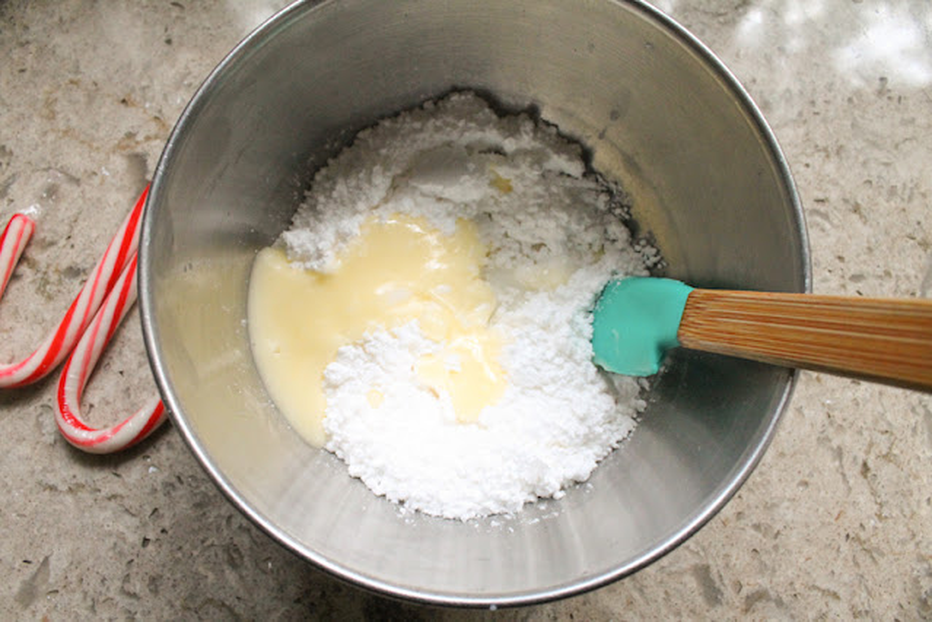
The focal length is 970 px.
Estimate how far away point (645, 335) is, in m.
0.342
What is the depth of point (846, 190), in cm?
39.8
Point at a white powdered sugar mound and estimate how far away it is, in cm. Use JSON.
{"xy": [531, 313], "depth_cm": 37.1}
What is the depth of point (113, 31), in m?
0.397
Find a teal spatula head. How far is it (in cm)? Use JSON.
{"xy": [638, 323], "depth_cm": 34.5}
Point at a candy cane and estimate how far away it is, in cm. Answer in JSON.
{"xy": [83, 371], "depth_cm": 37.2}
